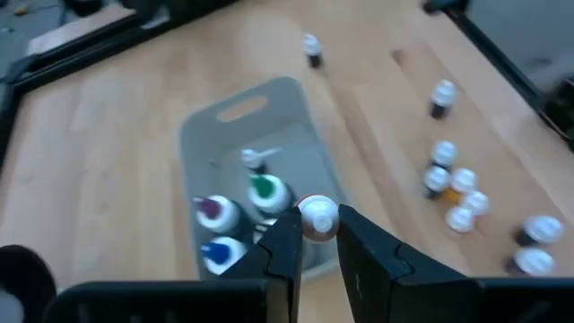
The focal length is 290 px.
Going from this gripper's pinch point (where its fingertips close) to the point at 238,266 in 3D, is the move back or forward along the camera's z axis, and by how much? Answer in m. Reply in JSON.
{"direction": "back", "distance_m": 0.047}

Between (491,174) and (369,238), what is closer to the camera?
(369,238)

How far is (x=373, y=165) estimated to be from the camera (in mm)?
319

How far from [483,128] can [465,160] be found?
43mm

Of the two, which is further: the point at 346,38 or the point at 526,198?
the point at 346,38

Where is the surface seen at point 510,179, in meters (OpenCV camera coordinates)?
(0.213, 0.015, 0.277)

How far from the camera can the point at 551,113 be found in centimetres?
28.0

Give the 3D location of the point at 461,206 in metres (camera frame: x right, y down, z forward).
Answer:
(0.145, 0.036, 0.243)

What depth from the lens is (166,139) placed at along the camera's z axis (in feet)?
1.359

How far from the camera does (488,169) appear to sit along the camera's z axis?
286mm

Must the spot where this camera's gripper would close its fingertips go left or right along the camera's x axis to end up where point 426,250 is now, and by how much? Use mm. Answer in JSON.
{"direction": "right", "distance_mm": 117}

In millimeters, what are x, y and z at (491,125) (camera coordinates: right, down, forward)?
(214, -42, 305)

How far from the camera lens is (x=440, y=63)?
355 millimetres

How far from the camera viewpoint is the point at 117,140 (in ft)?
1.439

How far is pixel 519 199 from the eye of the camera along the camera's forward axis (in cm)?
26.7

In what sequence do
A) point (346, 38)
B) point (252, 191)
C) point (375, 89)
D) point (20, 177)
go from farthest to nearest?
point (20, 177), point (346, 38), point (375, 89), point (252, 191)

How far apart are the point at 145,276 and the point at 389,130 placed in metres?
0.323

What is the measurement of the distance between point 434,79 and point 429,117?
0.056 m

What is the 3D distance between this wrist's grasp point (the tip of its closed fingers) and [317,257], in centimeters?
18.9

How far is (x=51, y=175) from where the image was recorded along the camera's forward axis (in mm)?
441

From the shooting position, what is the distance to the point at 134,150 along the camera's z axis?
1.377 ft

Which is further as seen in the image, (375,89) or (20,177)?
(20,177)

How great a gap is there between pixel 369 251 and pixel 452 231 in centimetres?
24.4

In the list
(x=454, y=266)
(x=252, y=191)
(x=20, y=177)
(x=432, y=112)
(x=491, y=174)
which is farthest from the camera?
(x=20, y=177)

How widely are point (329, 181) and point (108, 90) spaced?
425mm

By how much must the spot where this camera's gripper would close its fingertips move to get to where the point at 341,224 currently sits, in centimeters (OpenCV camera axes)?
(0.6, 0.0, -1.7)

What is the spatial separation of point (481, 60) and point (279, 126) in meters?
0.253
